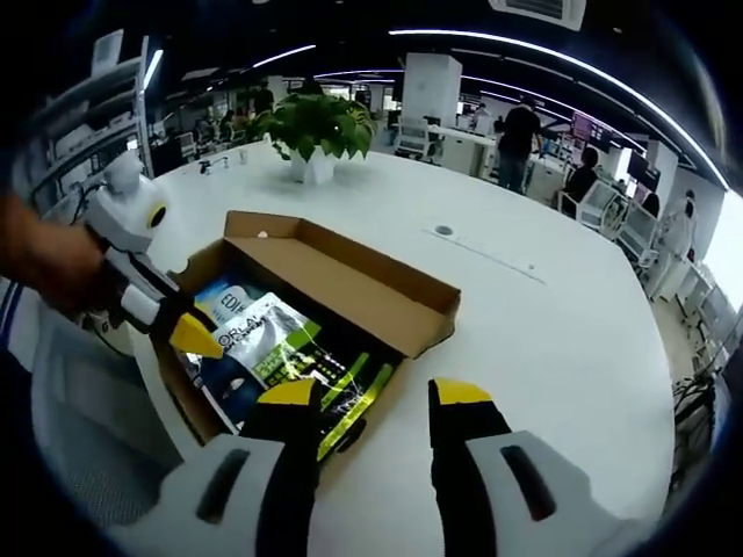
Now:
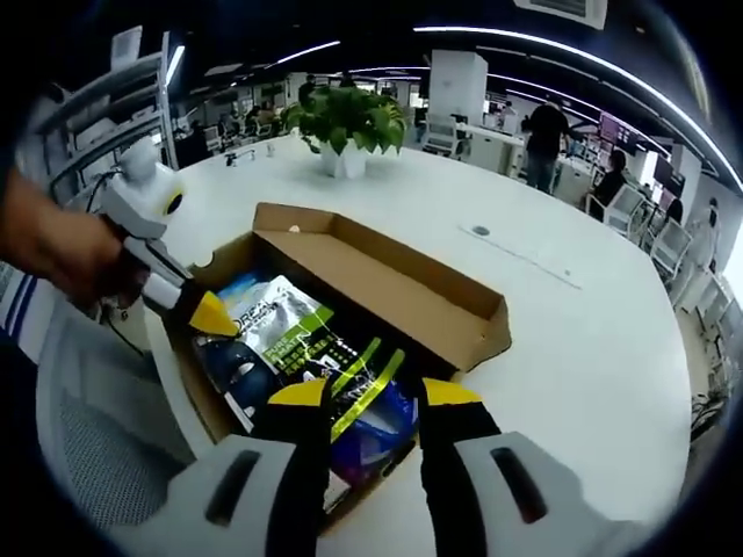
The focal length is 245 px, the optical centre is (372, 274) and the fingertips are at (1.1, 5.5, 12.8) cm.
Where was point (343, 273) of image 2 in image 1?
[307, 275]
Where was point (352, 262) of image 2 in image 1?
[315, 264]
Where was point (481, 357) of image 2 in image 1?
[427, 344]
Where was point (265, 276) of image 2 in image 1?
[236, 280]
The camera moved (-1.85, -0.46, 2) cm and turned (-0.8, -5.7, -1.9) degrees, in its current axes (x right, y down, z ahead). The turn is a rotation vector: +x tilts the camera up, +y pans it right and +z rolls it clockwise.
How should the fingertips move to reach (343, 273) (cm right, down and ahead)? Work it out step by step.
In image 1: (307, 275)
Lens distortion: too large to triangulate
Depth ≈ 26.4 cm
Right of the camera = (x - centre x) × depth / focal length = (343 - 372) × 26.4 / 245 = -3.1 cm
Down from the camera = (y - centre y) × depth / focal length = (273 - 274) × 26.4 / 245 = -0.1 cm
From the fingertips = (right, down, depth) - fingertips = (-3.1, -0.1, 26.4) - (1.1, 5.5, 12.8) = (-4.2, -5.6, 13.6) cm
Between the fingers? no
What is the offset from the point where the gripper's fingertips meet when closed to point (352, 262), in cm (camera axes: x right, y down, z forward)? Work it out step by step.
In image 1: (315, 264)
Lens distortion: too large to triangulate
Depth ≈ 31.7 cm
Right of the camera = (x - centre x) × depth / focal length = (352 - 372) × 31.7 / 245 = -2.6 cm
Down from the camera = (y - centre y) × depth / focal length = (262 - 274) × 31.7 / 245 = -1.6 cm
From the fingertips = (right, down, depth) - fingertips = (-2.6, -1.6, 31.7) - (1.1, 5.5, 12.8) = (-3.7, -7.1, 18.9) cm
Between the fingers? no
